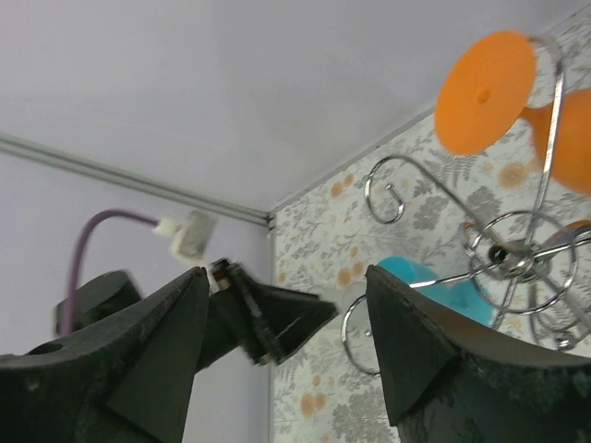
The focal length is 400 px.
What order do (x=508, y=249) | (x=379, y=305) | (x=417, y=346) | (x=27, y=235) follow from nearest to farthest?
(x=417, y=346), (x=379, y=305), (x=508, y=249), (x=27, y=235)

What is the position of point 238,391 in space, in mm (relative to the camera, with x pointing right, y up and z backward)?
(-136, -407, -943)

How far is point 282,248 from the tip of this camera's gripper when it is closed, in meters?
0.866

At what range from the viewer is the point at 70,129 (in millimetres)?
780

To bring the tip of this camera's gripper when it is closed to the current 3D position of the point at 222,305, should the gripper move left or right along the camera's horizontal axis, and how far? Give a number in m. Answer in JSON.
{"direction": "left", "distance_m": 0.062}

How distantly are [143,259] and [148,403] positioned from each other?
88.5 centimetres

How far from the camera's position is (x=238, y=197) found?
1.048 metres

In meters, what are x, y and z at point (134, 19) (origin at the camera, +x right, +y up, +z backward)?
(-0.230, 0.287, -0.562)

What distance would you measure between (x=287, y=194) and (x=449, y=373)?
961mm

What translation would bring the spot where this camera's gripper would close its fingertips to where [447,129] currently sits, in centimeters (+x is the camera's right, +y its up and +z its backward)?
(10.4, 8.1, -11.8)

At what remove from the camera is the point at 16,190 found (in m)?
0.801

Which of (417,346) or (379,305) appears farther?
(379,305)

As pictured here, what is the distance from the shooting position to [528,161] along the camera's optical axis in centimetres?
55.4

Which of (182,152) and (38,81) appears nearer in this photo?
(38,81)

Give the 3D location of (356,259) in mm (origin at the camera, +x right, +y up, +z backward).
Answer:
(119, -75, -780)

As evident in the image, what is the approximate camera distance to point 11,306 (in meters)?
0.734

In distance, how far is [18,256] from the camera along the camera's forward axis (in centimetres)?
76.8

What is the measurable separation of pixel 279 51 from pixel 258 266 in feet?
2.030

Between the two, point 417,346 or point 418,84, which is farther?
point 418,84

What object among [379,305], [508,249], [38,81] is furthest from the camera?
[38,81]

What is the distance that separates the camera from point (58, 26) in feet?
1.873

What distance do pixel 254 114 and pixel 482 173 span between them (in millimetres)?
408

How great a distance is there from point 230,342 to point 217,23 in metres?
0.450

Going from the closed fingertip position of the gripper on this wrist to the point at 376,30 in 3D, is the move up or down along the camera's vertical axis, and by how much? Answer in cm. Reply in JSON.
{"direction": "up", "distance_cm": 29.9}

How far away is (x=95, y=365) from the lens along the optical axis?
0.212 feet

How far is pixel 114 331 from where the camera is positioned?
85 mm

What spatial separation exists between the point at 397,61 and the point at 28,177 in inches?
30.02
